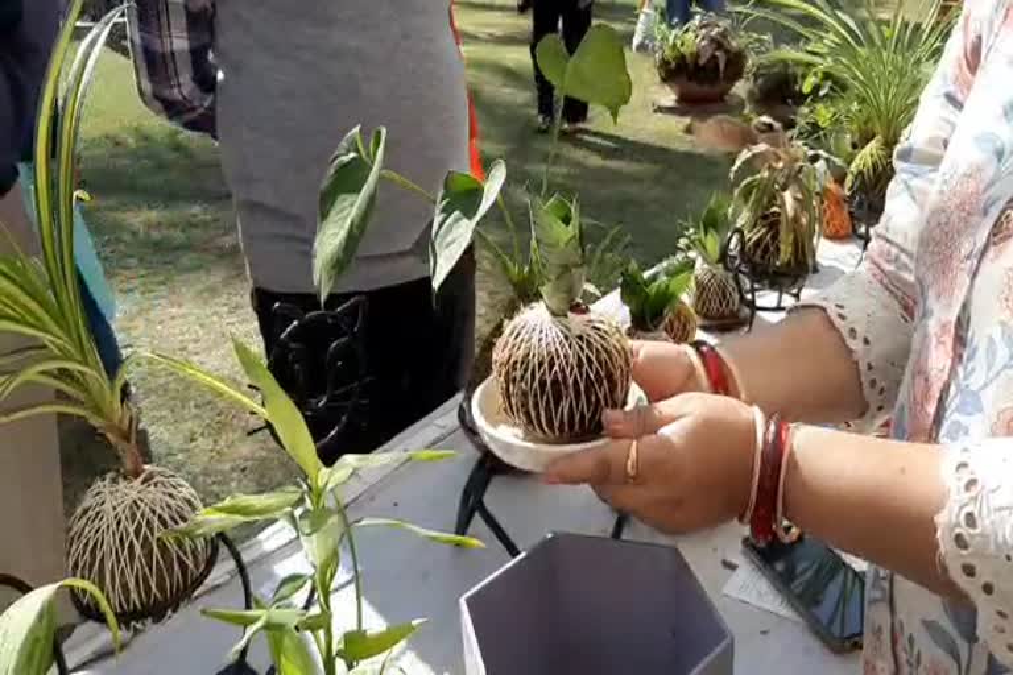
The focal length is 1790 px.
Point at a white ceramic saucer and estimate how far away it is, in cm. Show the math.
Pixel: (516, 435)
Opposite edges: (478, 429), (644, 402)
Size in the image = sqrt((644 - 478)^2 + (429 - 402)^2) = 168 px
Actual size: about 11.8 cm
Depth = focal length * actual size / size in the image = 1790 * 11.8 / 168 = 125.7 cm
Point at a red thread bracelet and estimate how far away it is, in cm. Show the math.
Pixel: (768, 483)
Opposite edges: (760, 545), (777, 415)
Size in the image = sqrt((777 - 760)^2 + (545 - 415)^2) = 131 px
Actual size: about 7.9 cm
Depth = focal length * actual size / size in the image = 1790 * 7.9 / 131 = 107.9 cm
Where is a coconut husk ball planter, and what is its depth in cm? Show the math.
Pixel: (137, 546)
Opposite edges: (135, 624), (144, 467)
Size in the image = sqrt((144 - 135)^2 + (624 - 467)^2) = 157 px
Actual size: about 11.2 cm
Depth = focal length * actual size / size in the image = 1790 * 11.2 / 157 = 127.7 cm
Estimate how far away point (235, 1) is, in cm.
166.5
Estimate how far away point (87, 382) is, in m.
1.26
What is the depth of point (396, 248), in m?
1.74
